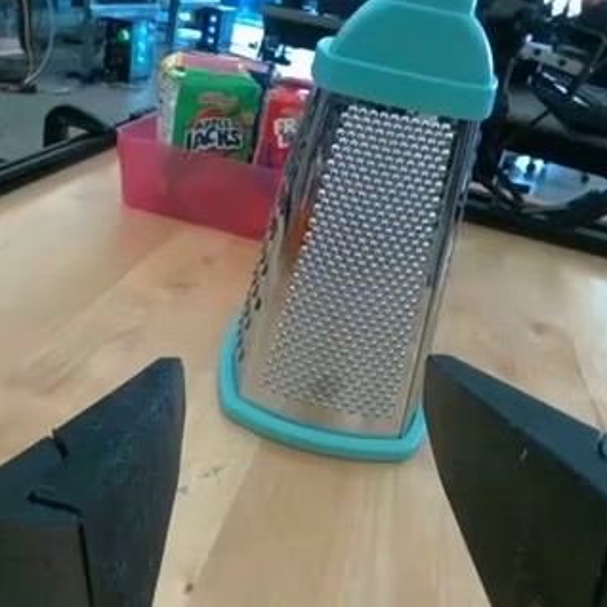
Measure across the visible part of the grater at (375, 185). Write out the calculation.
Real span ≈ 8.3 cm
Opposite edges: (287, 167), (463, 203)
Span in the image = √((463 − 287)² + (203 − 167)²) = 180 px
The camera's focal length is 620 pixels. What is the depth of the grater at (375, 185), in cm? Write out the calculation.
Depth = focal length × real span / span in the image = 620 × 8.3 / 180 = 28.6 cm
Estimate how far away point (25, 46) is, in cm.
410.4
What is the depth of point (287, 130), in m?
0.54
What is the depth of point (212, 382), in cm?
35.7
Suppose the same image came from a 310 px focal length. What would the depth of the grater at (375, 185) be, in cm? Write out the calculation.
Depth = focal length × real span / span in the image = 310 × 8.3 / 180 = 14.3 cm
